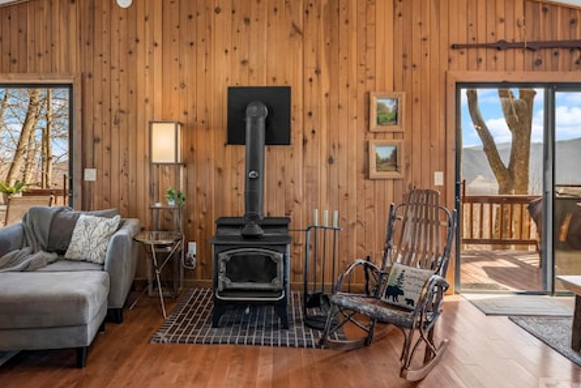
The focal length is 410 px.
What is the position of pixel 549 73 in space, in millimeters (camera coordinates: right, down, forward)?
(2516, -1187, 4215)

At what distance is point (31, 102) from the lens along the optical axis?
4.17 metres

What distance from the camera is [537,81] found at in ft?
13.9

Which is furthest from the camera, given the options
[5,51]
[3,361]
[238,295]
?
[5,51]

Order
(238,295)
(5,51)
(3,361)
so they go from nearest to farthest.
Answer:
(3,361) < (238,295) < (5,51)

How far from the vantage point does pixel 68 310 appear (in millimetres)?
2394

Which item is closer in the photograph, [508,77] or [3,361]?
[3,361]

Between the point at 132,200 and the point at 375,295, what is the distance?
8.37 feet

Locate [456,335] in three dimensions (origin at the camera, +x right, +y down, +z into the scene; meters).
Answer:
(1.24, 1.06, 3.27)

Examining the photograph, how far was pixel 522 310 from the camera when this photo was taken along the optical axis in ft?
12.7

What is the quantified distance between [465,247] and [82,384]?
402 cm

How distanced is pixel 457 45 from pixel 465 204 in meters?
1.64

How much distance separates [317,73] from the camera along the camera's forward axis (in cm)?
411

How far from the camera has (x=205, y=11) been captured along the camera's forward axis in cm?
403

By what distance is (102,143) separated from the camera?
407 cm

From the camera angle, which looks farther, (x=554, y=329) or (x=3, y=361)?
(x=554, y=329)

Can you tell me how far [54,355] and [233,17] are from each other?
333 cm

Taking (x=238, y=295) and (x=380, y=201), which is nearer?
(x=238, y=295)

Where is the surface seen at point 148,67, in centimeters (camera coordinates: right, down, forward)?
(-146, -130, 404)

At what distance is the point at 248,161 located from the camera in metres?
3.53

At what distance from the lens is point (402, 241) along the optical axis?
10.8 ft

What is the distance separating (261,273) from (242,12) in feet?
8.51

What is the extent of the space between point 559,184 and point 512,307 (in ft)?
4.57
